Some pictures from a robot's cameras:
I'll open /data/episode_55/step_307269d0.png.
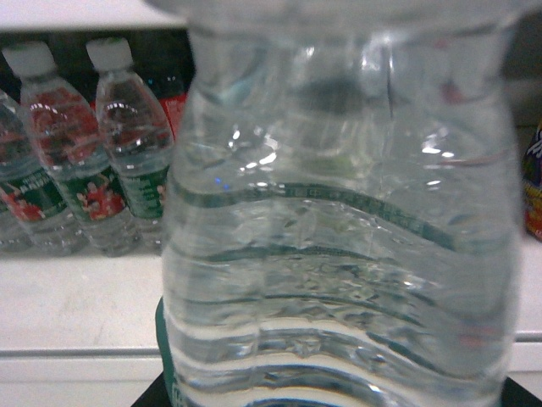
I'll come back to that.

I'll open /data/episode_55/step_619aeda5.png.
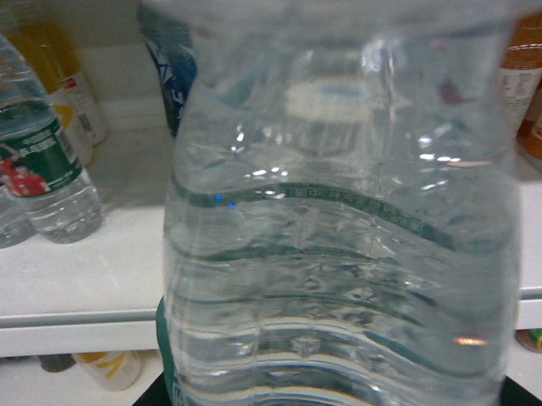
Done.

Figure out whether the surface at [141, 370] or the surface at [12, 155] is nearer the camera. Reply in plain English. The surface at [12, 155], it seems.
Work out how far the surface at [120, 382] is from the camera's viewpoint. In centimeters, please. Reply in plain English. Its depth is about 48.9 centimetres.
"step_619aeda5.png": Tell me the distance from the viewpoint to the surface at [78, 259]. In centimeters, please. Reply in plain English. 32.4 centimetres or so.
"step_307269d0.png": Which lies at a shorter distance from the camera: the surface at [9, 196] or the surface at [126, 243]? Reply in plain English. The surface at [9, 196] is closer.
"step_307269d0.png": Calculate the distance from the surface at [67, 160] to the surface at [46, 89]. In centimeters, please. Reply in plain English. 6.1 centimetres or so.
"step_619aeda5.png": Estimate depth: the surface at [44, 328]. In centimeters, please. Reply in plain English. I'd estimate 27.4 centimetres.
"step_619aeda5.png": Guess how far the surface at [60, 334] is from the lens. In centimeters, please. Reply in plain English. I'd estimate 27.6 centimetres.
